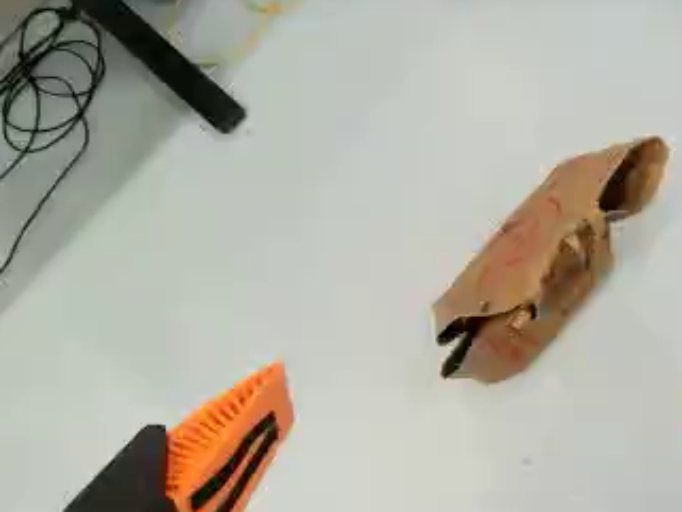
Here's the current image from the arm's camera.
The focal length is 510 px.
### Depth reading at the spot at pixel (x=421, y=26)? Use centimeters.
105.5

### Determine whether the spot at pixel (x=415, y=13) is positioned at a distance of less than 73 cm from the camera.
no

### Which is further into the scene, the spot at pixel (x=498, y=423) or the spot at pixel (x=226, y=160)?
spot at pixel (x=226, y=160)

